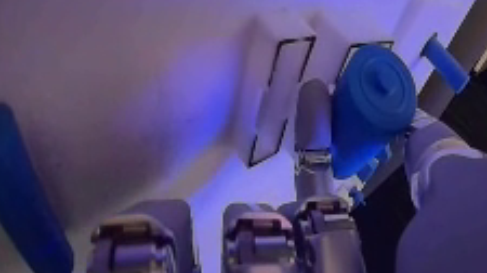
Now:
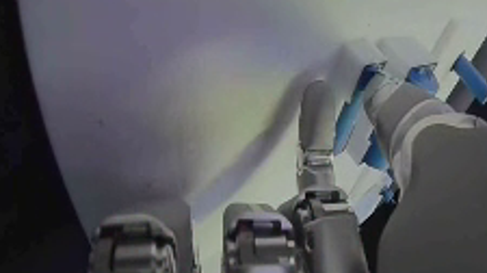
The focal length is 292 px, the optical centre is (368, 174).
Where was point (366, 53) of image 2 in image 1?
[289, 26]
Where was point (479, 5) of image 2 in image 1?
out of view
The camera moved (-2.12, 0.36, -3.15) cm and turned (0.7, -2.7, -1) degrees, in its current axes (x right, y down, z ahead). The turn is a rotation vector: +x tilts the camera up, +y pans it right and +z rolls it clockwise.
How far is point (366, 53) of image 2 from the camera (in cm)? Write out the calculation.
In image 1: (289, 26)
Lens distortion: too large to triangulate
Estimated depth ≈ 12.6 cm
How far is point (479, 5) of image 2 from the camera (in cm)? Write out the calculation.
In image 1: out of view, so can't triangulate
Estimated depth ≈ 22.1 cm
